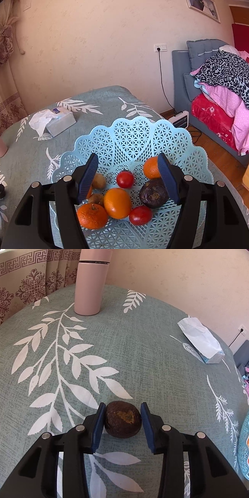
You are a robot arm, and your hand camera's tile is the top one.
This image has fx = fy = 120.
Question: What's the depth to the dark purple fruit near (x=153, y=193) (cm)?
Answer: The dark purple fruit near (x=153, y=193) sits 12.6 cm from the camera.

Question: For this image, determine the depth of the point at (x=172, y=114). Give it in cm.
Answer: The z-distance from the camera to the point at (x=172, y=114) is 160.6 cm.

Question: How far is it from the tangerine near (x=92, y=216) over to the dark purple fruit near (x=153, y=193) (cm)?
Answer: distance from the tangerine near (x=92, y=216) to the dark purple fruit near (x=153, y=193) is roughly 8.0 cm

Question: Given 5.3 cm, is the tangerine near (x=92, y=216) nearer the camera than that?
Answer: No

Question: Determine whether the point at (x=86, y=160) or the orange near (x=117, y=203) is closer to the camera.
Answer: Comparing the point at (x=86, y=160) and the orange near (x=117, y=203), the smaller distance from the camera belongs to the orange near (x=117, y=203).

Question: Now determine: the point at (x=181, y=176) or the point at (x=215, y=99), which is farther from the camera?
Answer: Comparing the point at (x=181, y=176) with the point at (x=215, y=99), the object at greater depth is the point at (x=215, y=99).

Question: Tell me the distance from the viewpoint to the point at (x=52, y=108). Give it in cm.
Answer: The point at (x=52, y=108) lies at roughly 44.9 cm from the camera.

